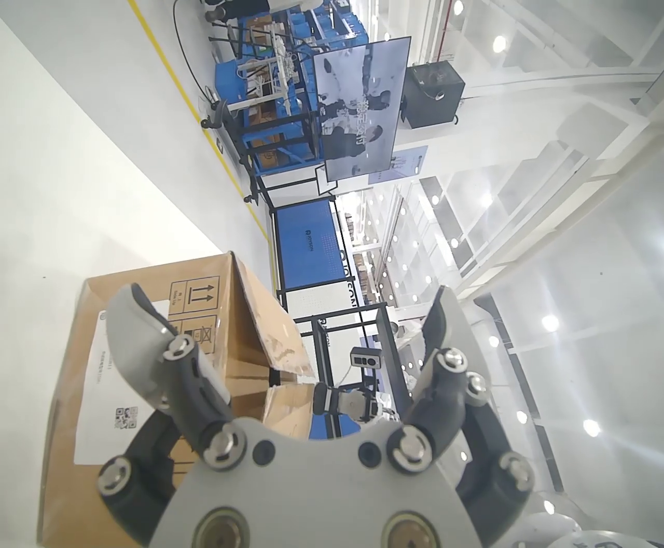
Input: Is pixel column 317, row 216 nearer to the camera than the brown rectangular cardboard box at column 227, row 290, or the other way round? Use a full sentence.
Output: Of pixel column 317, row 216 and the brown rectangular cardboard box at column 227, row 290, the one nearer the lens is the brown rectangular cardboard box at column 227, row 290.
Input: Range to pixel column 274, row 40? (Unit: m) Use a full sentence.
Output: Pixel column 274, row 40 appears at a camera distance of 2.70 metres.
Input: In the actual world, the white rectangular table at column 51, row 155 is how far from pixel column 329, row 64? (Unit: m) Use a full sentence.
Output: The Euclidean distance from the white rectangular table at column 51, row 155 to pixel column 329, row 64 measures 2.54 metres.
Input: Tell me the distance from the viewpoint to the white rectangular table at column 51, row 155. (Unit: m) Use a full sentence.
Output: The distance from the camera to the white rectangular table at column 51, row 155 is 0.22 metres.
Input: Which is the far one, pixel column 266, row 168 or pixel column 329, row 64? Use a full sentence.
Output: Comparing pixel column 266, row 168 with pixel column 329, row 64, the object at greater depth is pixel column 266, row 168.
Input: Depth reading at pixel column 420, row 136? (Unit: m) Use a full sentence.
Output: The photo places pixel column 420, row 136 at a depth of 3.21 metres.
